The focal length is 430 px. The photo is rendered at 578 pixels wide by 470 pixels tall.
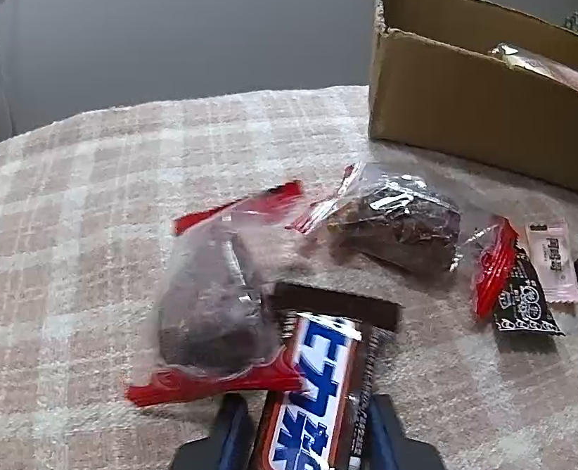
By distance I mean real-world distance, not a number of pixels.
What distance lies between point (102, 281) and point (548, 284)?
18.0 cm

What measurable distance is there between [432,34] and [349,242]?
251 millimetres

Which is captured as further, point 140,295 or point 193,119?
point 193,119

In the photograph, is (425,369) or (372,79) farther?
(372,79)

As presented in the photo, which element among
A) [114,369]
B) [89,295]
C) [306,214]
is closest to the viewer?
[114,369]

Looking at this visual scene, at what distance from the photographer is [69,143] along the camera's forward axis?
0.220 m

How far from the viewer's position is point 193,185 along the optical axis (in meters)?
0.195

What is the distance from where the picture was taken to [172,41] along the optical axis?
1.950ft

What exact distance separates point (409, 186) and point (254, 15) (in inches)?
21.85

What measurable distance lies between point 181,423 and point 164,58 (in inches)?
24.11

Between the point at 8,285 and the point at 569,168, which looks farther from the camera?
the point at 569,168

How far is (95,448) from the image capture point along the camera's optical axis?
0.108 metres

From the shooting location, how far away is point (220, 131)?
0.229 meters

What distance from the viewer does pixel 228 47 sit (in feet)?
2.055

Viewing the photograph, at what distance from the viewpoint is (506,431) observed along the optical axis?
116 millimetres

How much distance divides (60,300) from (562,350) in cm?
19.4

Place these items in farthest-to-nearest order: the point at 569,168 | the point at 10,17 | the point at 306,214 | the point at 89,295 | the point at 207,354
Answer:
the point at 10,17 → the point at 569,168 → the point at 306,214 → the point at 89,295 → the point at 207,354

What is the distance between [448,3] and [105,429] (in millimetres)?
362

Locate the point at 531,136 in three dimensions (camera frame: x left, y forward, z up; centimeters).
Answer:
(-12.6, 19.9, 5.6)

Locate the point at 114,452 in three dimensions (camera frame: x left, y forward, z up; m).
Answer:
(0.052, 0.108, -0.062)

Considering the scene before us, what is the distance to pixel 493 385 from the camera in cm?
12.9

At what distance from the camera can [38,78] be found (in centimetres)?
55.8

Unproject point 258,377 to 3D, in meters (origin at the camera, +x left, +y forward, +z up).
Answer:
(0.008, 0.106, -0.036)
